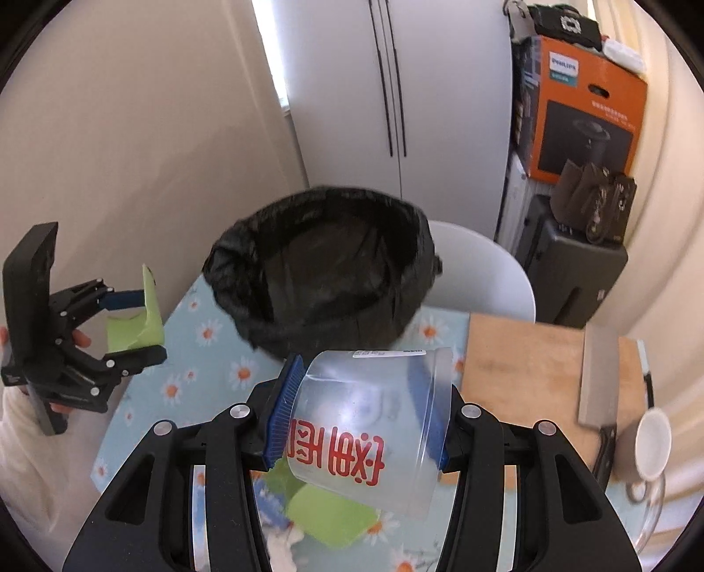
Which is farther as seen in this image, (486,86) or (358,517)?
(486,86)

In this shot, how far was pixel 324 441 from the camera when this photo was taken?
81mm

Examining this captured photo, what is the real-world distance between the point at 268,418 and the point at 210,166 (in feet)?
2.365

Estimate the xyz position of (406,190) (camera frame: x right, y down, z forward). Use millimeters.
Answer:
(269, -497, 1234)

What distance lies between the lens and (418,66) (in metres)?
0.754

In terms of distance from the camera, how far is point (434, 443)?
69 millimetres

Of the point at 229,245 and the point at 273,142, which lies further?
the point at 273,142

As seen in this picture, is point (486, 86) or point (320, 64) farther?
point (320, 64)

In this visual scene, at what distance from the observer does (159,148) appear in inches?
16.93

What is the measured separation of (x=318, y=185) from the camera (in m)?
1.354

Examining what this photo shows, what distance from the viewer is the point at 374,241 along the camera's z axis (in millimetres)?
406

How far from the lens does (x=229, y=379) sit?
1.287 feet

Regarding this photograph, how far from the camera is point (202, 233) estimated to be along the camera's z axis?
0.609m

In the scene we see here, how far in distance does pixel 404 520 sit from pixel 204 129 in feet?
2.865

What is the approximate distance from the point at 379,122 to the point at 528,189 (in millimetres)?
674

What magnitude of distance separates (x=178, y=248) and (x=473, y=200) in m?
1.209

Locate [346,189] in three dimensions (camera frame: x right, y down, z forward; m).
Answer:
(-0.007, -0.142, 0.353)
